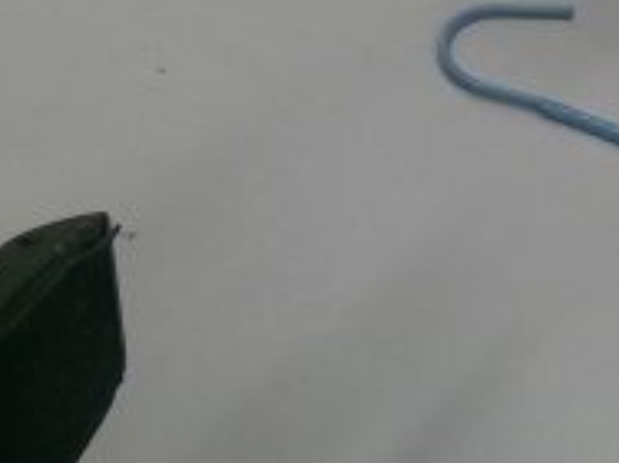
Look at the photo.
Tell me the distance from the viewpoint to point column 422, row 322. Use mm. approx. 206mm
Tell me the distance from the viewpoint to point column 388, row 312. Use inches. approx. 8.2in
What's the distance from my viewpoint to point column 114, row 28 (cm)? approx. 28.3cm
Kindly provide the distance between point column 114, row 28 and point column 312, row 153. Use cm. approx. 10.2cm
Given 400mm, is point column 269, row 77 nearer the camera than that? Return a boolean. true
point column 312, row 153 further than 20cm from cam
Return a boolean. true
